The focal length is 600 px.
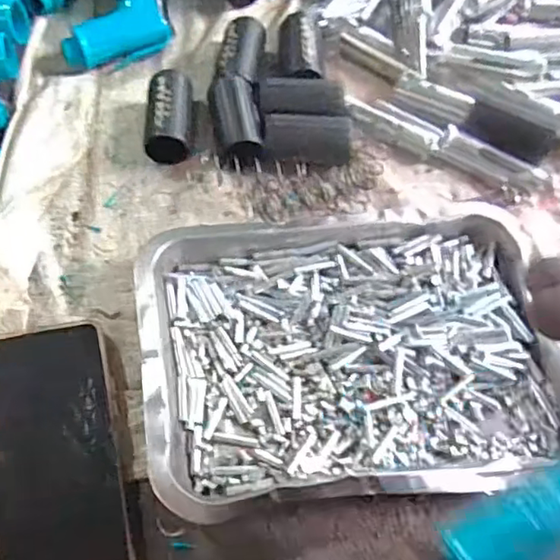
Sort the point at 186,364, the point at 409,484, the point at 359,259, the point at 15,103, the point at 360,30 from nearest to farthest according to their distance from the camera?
the point at 409,484, the point at 186,364, the point at 359,259, the point at 15,103, the point at 360,30

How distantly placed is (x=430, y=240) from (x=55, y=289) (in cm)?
25.1

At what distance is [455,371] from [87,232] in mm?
260

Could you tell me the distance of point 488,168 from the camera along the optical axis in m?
0.46

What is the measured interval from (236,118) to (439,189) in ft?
0.51

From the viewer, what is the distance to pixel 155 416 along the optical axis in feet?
1.05

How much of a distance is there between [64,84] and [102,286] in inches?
6.99

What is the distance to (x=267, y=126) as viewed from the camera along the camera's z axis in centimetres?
42.8

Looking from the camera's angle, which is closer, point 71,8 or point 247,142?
point 247,142

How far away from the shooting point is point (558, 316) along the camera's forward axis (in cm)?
18.4

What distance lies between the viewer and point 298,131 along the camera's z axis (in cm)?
42.8

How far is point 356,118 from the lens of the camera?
0.47 metres

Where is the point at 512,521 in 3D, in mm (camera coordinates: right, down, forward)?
(125, 132, 336)

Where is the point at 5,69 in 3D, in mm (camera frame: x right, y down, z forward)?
(-191, -146, 407)

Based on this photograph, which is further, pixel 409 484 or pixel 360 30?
pixel 360 30

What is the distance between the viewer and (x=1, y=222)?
0.36 m

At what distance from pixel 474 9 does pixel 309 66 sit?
15.0 centimetres

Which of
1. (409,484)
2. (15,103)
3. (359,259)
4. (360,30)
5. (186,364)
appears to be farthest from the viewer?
(360,30)

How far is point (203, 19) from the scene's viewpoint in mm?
514

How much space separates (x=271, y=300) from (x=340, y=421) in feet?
0.28

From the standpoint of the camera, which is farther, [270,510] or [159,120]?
[159,120]

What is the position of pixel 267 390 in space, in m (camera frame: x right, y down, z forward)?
(-0.009, 0.067, 0.362)

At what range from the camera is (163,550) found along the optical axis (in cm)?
32.1
